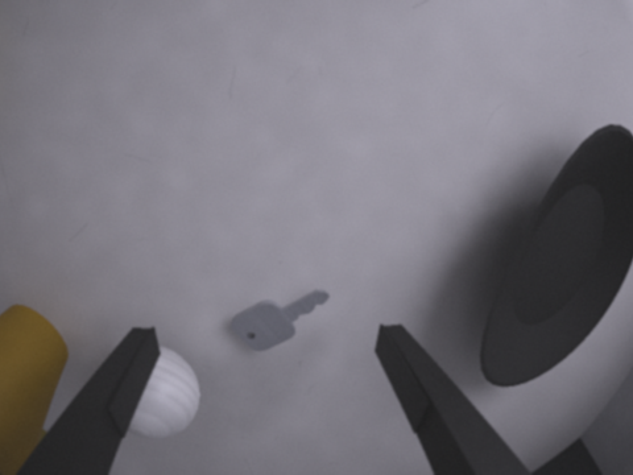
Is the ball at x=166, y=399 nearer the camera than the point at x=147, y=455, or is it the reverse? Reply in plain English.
The ball at x=166, y=399 is closer.

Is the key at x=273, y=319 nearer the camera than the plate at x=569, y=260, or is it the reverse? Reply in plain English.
The key is closer.

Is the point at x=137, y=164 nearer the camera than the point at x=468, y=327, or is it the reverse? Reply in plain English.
The point at x=137, y=164 is closer.

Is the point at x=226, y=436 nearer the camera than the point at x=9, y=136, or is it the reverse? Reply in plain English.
The point at x=9, y=136 is closer.

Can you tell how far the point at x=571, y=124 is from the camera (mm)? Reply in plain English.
I'd estimate 109 mm.

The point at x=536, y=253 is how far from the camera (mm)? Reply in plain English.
The camera is 131 mm from the point at x=536, y=253.

